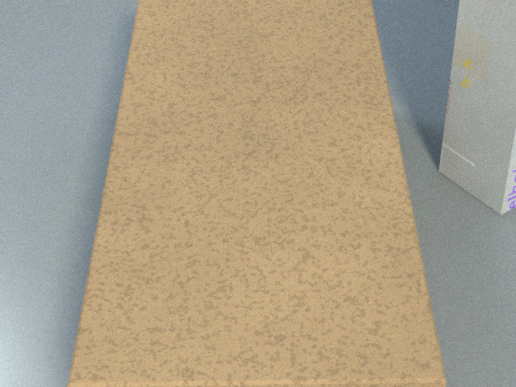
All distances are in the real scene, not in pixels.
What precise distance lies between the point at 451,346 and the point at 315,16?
0.460ft

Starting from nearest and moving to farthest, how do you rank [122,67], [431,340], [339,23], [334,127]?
[431,340] → [334,127] → [339,23] → [122,67]

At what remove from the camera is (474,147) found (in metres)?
0.402

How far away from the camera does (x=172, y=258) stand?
0.292 metres

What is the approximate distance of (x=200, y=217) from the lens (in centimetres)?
30.7

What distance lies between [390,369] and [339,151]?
0.310 ft

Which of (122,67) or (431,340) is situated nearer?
(431,340)

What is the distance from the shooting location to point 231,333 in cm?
26.9

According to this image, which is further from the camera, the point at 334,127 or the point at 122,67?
the point at 122,67

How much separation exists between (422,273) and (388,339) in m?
0.028

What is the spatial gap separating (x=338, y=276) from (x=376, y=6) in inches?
11.34

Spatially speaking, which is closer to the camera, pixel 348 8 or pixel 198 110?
pixel 198 110

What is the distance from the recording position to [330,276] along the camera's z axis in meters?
0.285

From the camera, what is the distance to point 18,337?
356 mm

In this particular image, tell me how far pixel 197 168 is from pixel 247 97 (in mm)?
44

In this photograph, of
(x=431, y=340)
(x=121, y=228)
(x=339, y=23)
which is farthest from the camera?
(x=339, y=23)

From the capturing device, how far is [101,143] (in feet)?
1.467

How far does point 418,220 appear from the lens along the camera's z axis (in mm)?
403

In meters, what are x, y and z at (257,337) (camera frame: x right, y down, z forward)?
(0.000, 0.038, 0.267)

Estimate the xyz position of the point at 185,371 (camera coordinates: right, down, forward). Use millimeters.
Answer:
(-18, 45, 259)

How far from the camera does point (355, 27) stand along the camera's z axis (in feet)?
1.297

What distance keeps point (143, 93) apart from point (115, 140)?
2.9 centimetres

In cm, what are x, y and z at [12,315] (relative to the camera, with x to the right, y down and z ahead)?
(-8.8, 4.4, 36.5)
